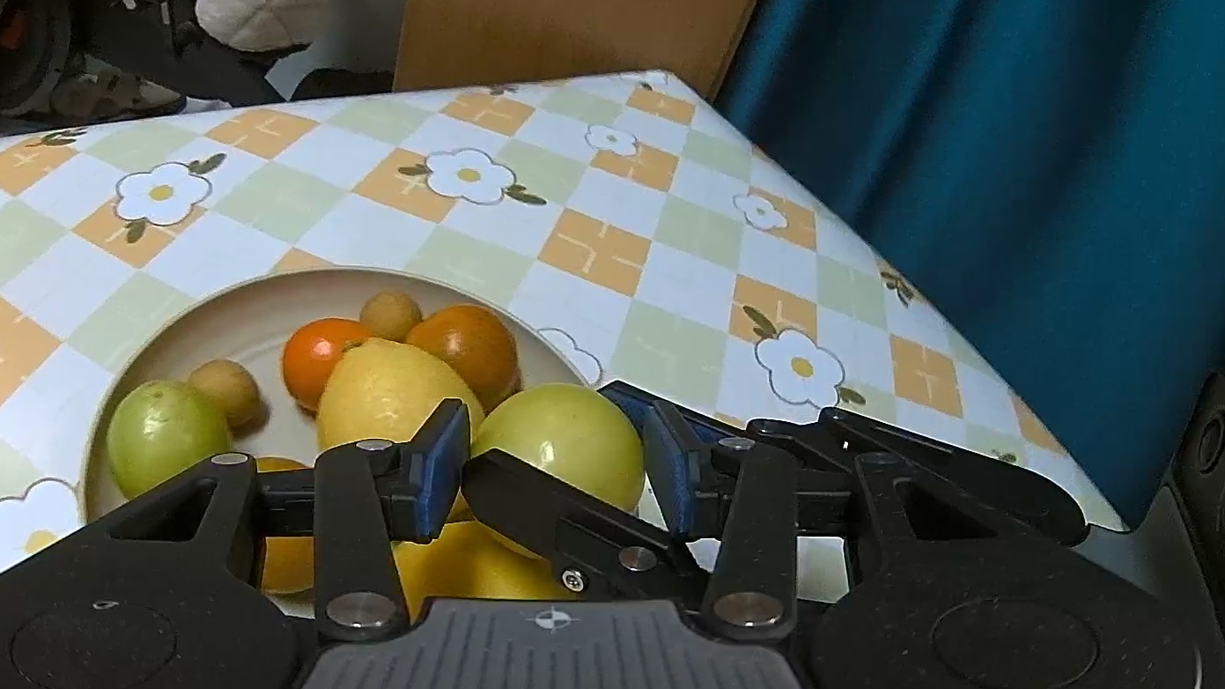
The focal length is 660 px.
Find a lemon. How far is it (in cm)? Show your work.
Position in the image: (394, 401)
Edge pixels: (321, 397), (463, 381)
Span in pixels = √((463 − 321)² + (397 − 381)²) = 143 px
True span ≈ 4.5 cm
Distance from the camera = focal length × true span ÷ span in pixels = 660 × 4.5 ÷ 143 = 20.8 cm
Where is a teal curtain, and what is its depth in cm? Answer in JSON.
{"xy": [1055, 18], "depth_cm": 36.3}
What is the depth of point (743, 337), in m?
0.343
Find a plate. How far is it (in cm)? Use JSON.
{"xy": [157, 352], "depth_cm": 21.3}
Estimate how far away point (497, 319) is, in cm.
25.3
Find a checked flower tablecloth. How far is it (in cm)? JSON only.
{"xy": [483, 229], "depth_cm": 35.5}
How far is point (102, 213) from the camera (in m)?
0.286
